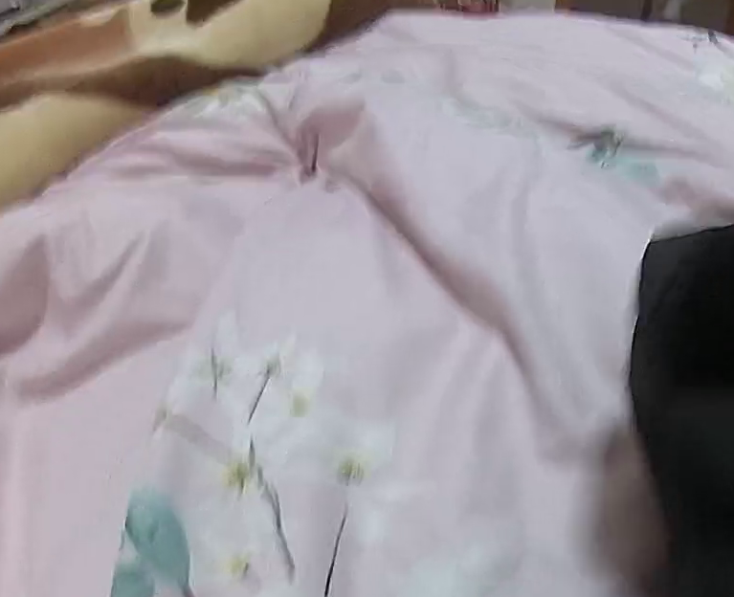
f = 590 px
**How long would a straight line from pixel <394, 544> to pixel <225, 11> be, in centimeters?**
Close to 59.4 cm.

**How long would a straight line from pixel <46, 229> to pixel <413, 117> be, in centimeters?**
Close to 23.9 cm.

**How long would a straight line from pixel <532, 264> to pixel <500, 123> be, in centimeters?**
Close to 14.8 cm.

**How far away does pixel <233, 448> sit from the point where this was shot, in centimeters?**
22.4 cm, roughly.

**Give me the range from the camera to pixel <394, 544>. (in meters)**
The depth is 0.199 m.

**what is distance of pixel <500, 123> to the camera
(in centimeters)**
Close to 38.5 cm.

